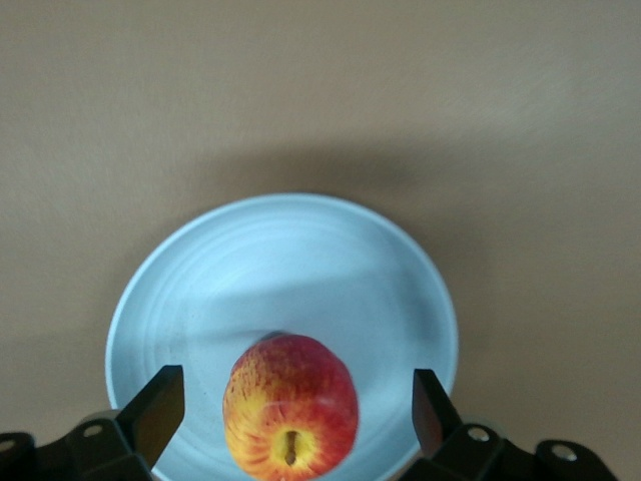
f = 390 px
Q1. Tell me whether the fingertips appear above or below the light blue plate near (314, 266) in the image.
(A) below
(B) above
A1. A

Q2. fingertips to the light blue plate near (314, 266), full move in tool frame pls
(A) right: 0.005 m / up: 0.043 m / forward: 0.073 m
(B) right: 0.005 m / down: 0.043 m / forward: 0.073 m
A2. A

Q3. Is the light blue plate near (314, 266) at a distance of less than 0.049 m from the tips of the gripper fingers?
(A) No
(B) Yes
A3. A

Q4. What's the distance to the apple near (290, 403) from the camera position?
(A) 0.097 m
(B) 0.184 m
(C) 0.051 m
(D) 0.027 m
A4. B

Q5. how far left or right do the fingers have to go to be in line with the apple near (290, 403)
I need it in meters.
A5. left: 0.005 m

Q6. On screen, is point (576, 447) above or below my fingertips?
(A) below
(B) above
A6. A

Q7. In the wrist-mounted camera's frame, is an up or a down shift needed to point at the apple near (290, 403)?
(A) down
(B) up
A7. A

